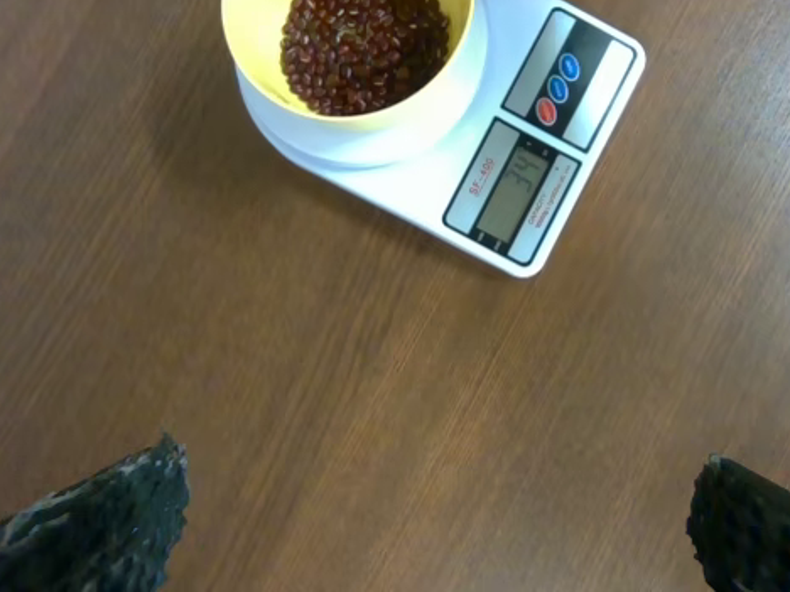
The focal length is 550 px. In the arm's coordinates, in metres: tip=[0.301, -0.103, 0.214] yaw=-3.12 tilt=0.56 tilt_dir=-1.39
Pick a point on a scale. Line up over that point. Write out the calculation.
Scale: pixel (478, 171)
Going straight down, the gripper lands at: (484, 386)
Error right in the picture ≈ -0.002 m
Error up in the picture ≈ 0.121 m
Picture right, in the arm's axes = (cos(yaw), sin(yaw)) = (cos(-3.12), sin(-3.12)) = (-1.000, -0.022)
Picture up, in the arm's axes = (-sin(yaw), cos(yaw)) = (0.022, -1.000)
Move = error right · picture right + error up · picture up = -0.002 · (-1.000, -0.022) + 0.121 · (0.022, -1.000) = (0.005, -0.121) m
New position = tip + move = (0.301, -0.103) + (0.005, -0.121) = (0.306, -0.224) m
Distance to move = √(0.005² + (-0.121)²) = 0.121 m
Lined up to begin with (within 0.02 m)? 0.121 ≥ 0.02, so no
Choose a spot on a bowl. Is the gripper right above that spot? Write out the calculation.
Bowl: pixel (262, 41)
Going straight down, the gripper lands at: (484, 386)
Error right in the picture ≈ -0.112 m
Error up in the picture ≈ 0.178 m
Picture right, in the arm's axes = (cos(yaw), sin(yaw)) = (cos(-3.12), sin(-3.12)) = (-1.000, -0.022)
Picture up, in the arm's axes = (-sin(yaw), cos(yaw)) = (0.022, -1.000)
Move = error right · picture right + error up · picture up = -0.112 · (-1.000, -0.022) + 0.178 · (0.022, -1.000) = (0.116, -0.176) m
New position = tip + move = (0.301, -0.103) + (0.116, -0.176) = (0.417, -0.279) m
Distance to move = √(0.116² + (-0.176)²) = 0.211 m
Lined up (within 0.02 m)? 0.211 ≥ 0.02, so no
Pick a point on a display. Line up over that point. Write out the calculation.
Display: pixel (520, 179)
Going straight down, the gripper lands at: (484, 386)
Error right in the picture ≈ 0.021 m
Error up in the picture ≈ 0.117 m
Picture right, in the arm's axes = (cos(yaw), sin(yaw)) = (cos(-3.12), sin(-3.12)) = (-1.000, -0.022)
Picture up, in the arm's axes = (-sin(yaw), cos(yaw)) = (0.022, -1.000)
Move = error right · picture right + error up · picture up = 0.021 · (-1.000, -0.022) + 0.117 · (0.022, -1.000) = (-0.018, -0.117) m
New position = tip + move = (0.301, -0.103) + (-0.018, -0.117) = (0.283, -0.220) m
Distance to move = √((-0.018)² + (-0.117)²) = 0.118 m
Lined up to begin with (within 0.02 m)? 0.118 ≥ 0.02, so no
